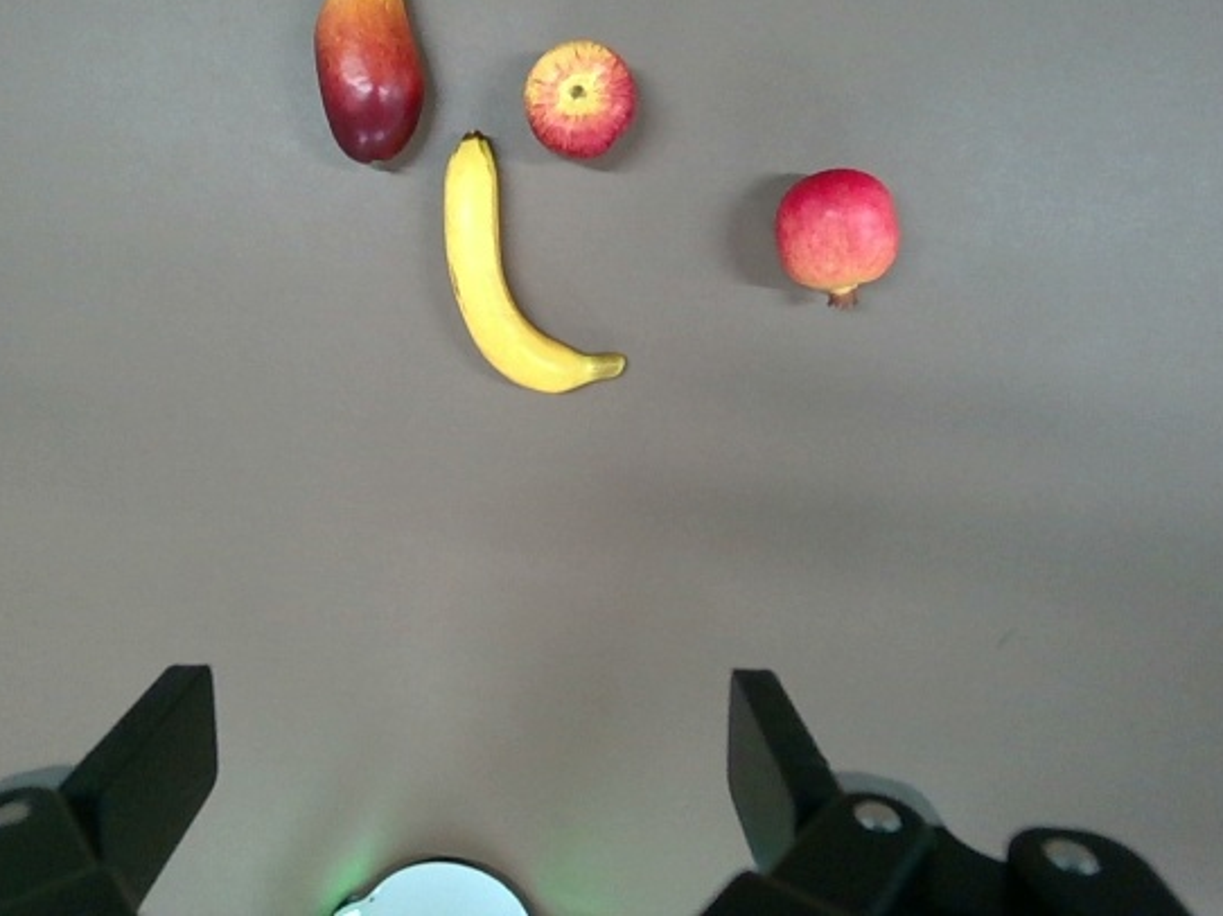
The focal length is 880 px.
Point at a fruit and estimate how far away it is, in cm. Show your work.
Location: (366, 48)
Edges: (319, 74), (418, 54)
Apparent span = √((418 − 319)² + (74 − 54)²) = 101 px
Actual span ≈ 6.4 cm
Distance from the camera = focal length × actual span / apparent span = 880 × 6.4 / 101 = 55.8 cm
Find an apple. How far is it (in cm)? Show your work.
Location: (581, 93)
Edges: (538, 139), (620, 57)
Apparent span = √((620 − 538)² + (139 − 57)²) = 116 px
Actual span ≈ 7.0 cm
Distance from the camera = focal length × actual span / apparent span = 880 × 7.0 / 116 = 53.1 cm
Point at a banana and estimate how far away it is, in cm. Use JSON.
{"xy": [535, 362], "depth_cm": 59.5}
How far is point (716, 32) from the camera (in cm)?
58.0
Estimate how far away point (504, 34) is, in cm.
58.8
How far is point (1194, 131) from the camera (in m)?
0.573
